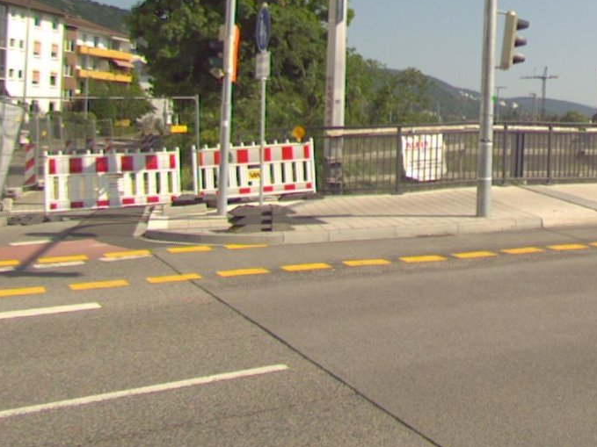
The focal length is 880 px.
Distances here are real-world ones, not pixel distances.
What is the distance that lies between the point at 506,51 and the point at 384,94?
1326 cm

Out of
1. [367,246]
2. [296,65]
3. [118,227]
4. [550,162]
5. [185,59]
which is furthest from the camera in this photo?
[185,59]

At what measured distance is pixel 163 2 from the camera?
1309 inches

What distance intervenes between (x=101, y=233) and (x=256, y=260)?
3968 millimetres

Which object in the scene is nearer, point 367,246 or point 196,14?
point 367,246

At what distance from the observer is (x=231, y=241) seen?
11.9 m

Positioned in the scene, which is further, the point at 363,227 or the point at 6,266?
the point at 363,227

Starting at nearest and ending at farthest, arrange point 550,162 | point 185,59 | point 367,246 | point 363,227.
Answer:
1. point 367,246
2. point 363,227
3. point 550,162
4. point 185,59

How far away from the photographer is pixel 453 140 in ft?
60.1

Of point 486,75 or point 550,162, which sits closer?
point 486,75

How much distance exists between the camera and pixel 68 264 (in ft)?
36.0

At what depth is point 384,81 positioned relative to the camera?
2693 centimetres

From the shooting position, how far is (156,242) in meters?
12.3

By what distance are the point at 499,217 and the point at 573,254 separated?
324 centimetres

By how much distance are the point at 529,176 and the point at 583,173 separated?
131 cm

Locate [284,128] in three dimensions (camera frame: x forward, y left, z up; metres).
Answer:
(24.05, 0.32, 2.46)

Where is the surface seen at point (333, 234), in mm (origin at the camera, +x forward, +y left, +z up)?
(12203, -505, -148)

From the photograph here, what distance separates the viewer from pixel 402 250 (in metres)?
11.5

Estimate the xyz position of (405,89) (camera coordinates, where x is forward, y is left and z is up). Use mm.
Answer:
(26861, -3272, 3993)

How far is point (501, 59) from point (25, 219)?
9.09 metres

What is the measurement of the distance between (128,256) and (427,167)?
855 cm

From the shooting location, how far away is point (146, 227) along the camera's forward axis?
1507 centimetres

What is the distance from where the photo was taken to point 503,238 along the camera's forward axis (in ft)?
41.0
